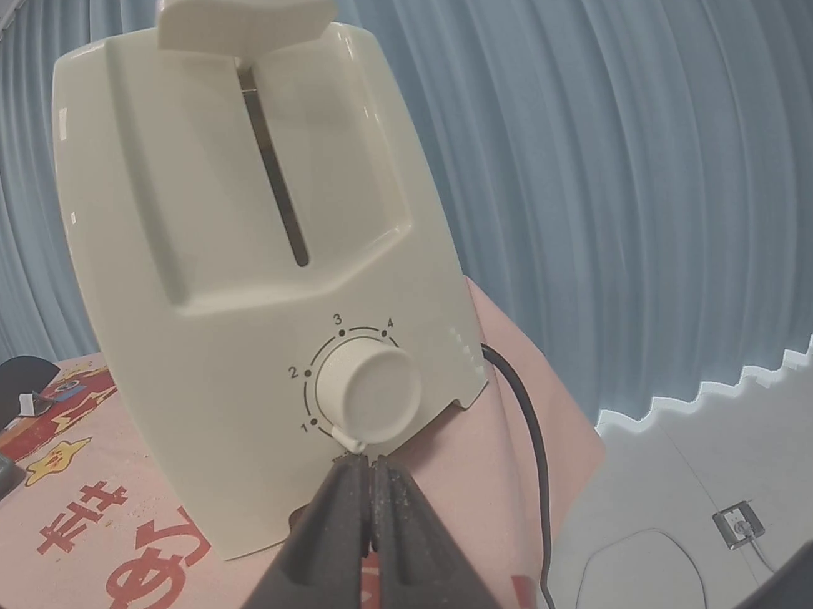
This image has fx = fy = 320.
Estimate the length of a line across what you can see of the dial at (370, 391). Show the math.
Actual size ≈ 3.1 cm
Edges: (316, 403), (420, 381)
Size in pixels = √((420 - 316)² + (403 - 381)²) = 106 px
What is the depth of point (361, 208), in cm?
10.4
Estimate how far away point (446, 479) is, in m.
0.099
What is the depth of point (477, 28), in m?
0.660
